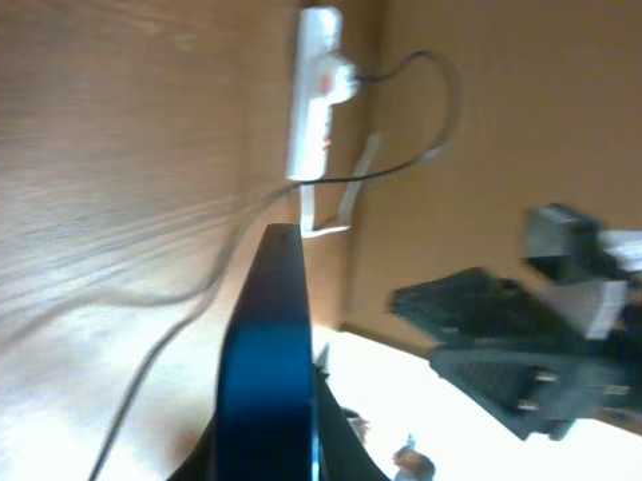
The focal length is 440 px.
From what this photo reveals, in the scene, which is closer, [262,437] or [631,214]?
[262,437]

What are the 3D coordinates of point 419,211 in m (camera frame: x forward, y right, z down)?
(0.923, 0.202, -0.060)

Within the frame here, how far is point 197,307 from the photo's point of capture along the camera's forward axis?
1.367ft

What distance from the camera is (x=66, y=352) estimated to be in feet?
0.902

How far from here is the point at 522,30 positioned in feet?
2.507

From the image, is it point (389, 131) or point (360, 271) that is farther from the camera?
point (360, 271)

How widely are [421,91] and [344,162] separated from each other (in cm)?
22.8

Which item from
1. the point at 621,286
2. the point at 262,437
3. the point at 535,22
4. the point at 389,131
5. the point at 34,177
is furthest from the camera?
the point at 389,131

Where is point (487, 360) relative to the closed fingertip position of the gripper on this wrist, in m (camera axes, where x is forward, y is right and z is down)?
(0.154, 0.101, 0.033)

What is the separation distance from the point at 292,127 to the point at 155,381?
0.332 meters

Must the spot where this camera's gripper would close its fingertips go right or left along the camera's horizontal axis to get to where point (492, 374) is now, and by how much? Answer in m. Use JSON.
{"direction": "right", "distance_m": 0.109}

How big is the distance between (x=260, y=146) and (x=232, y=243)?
111 mm

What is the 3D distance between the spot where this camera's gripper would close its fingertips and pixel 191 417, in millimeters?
410

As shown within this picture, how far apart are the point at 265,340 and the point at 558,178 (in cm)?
86.3

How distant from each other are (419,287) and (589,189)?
63.7 centimetres

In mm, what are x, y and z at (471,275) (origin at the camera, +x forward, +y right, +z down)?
(324, 108, 26)

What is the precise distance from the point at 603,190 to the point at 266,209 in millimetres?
616

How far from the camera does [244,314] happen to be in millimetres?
75

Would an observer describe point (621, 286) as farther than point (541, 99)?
No

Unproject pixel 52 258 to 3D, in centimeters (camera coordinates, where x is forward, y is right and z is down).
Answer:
(25.1, -16.4, 1.1)

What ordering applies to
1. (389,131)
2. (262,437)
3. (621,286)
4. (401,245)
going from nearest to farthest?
(262,437) → (621,286) → (389,131) → (401,245)

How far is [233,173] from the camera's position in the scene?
43.1cm

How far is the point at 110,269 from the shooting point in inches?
11.75

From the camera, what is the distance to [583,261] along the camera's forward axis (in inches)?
10.45

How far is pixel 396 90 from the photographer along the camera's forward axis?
2.866ft

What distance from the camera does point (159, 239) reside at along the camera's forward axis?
1.127 ft

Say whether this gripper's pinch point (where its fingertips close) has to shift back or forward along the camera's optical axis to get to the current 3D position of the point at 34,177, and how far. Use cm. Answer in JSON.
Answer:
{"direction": "forward", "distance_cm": 13.5}
